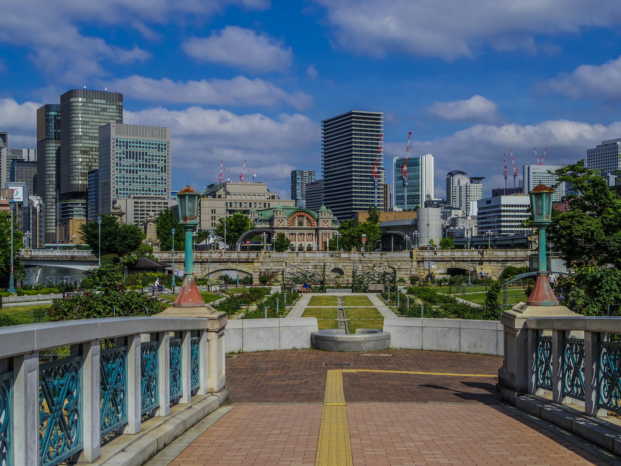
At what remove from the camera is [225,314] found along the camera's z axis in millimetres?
10570

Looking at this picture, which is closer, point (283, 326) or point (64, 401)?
point (64, 401)

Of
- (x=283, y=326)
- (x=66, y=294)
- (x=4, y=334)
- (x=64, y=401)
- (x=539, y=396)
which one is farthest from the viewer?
(x=66, y=294)

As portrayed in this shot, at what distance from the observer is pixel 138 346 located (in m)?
6.36

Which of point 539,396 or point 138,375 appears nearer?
point 138,375

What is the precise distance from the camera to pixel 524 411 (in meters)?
9.25

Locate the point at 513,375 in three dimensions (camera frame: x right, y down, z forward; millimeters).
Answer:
(3609, 2539, 10000)

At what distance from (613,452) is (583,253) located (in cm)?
2972

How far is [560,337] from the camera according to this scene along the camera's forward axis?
8242mm

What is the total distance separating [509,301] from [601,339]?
87.0 feet

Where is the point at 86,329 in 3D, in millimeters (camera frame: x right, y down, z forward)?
(-2019, 867, 5062)

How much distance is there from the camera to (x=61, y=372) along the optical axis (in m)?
4.83

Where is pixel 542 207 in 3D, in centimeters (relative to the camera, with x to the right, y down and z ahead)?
(437, -47, 1059)

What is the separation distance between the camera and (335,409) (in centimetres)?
914

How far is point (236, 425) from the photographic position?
8258 mm

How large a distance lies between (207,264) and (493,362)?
208ft

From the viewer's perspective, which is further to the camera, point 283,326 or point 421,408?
point 283,326

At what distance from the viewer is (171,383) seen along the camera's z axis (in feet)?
26.1

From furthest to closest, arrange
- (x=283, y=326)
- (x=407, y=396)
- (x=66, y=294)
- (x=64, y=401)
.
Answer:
(x=66, y=294)
(x=283, y=326)
(x=407, y=396)
(x=64, y=401)

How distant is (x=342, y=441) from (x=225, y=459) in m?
1.51

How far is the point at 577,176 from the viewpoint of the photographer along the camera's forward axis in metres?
36.3

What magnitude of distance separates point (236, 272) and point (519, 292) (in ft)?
151

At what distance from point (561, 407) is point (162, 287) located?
39477 millimetres
